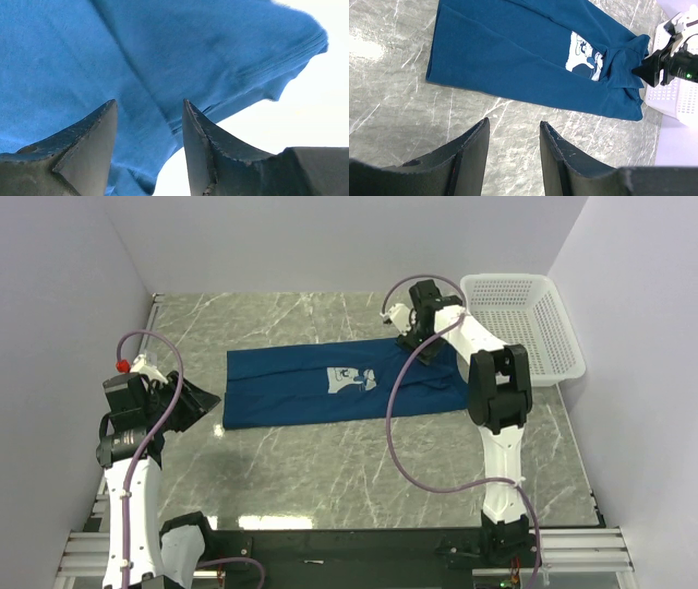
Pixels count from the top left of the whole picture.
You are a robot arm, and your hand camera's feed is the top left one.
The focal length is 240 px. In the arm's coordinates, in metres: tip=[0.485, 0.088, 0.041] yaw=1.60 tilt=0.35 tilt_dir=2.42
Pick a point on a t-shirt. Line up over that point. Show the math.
T-shirt: pixel (110, 22)
Spot straight below the gripper: (143, 87)
Offset right in the picture ≈ -0.017 m
Offset up in the picture ≈ 0.049 m
Picture right, in the arm's axes = (cos(yaw), sin(yaw)) = (cos(1.60), sin(1.60)) = (-0.029, 1.000)
Picture up, in the arm's axes = (-sin(yaw), cos(yaw)) = (-1.000, -0.029)
Move = offset right × picture right + offset up × picture up = -0.017 × (-0.029, 1.000) + 0.049 × (-1.000, -0.029) = (-0.049, -0.018) m
Goal = tip + move = (0.485, 0.088) + (-0.049, -0.018) = (0.436, 0.070) m
Length of the move = √((-0.049)² + (-0.018)²) = 0.052 m
Lined up before the move (within 0.02 m)? 0.052 ≥ 0.02, so no
